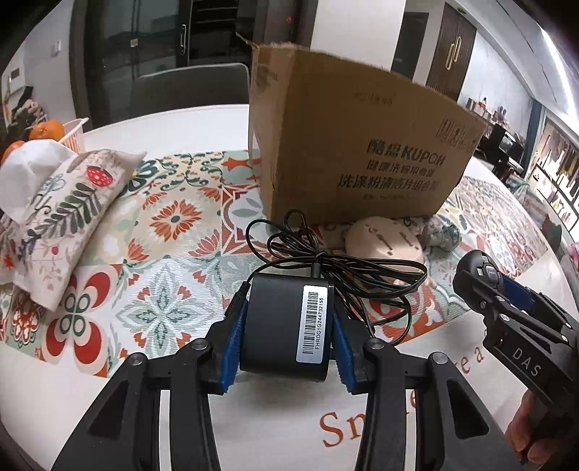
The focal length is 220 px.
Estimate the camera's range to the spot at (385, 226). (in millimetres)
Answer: about 175 millimetres
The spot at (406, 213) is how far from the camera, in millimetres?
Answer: about 231 millimetres
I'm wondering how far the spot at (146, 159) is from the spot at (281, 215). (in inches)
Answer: about 9.8 inches
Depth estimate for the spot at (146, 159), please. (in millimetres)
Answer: about 268 millimetres
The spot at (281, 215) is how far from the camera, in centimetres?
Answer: about 18.5 centimetres
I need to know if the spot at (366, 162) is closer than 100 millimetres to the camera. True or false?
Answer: false
